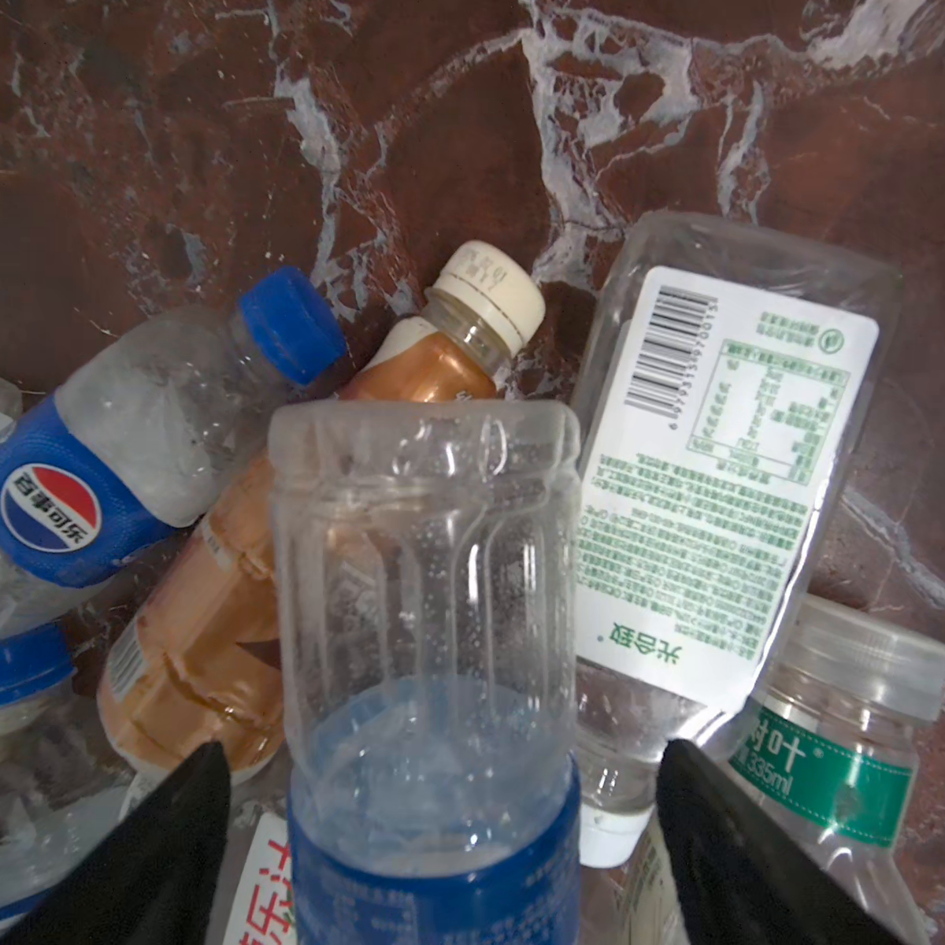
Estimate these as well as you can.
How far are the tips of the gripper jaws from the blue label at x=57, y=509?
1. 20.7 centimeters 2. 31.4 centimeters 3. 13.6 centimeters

3

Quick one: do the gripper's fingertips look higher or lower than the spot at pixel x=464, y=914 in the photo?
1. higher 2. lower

1

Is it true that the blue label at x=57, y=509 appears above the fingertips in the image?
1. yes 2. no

1

